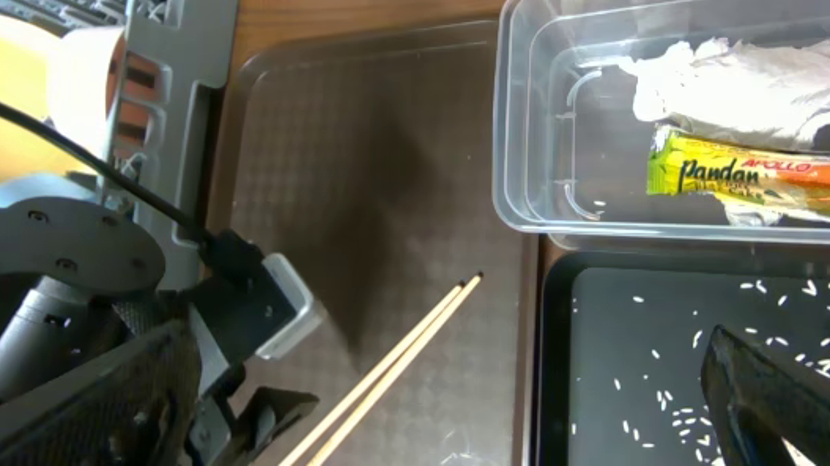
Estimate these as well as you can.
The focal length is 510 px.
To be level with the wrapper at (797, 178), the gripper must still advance 17.8 centimeters.
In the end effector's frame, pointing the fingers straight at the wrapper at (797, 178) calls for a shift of 18.9 centimeters right and 4.1 centimeters down.
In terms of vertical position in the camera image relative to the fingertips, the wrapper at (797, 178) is further up.
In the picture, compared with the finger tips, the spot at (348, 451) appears lower.
